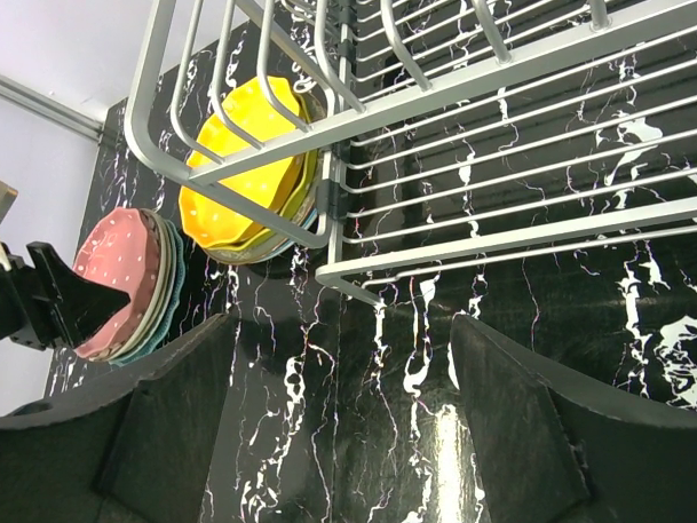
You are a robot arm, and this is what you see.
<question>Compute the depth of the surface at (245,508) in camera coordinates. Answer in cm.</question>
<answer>Approximately 42.3 centimetres.</answer>
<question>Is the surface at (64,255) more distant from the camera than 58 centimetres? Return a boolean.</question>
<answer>true</answer>
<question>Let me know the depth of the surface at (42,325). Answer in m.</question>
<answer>Maybe 0.388 metres.</answer>
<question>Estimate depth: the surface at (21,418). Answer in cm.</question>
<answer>Approximately 6.6 centimetres.</answer>
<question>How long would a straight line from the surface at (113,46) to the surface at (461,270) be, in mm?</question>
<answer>My estimate is 700 millimetres.</answer>
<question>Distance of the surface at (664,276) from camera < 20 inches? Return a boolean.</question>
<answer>true</answer>
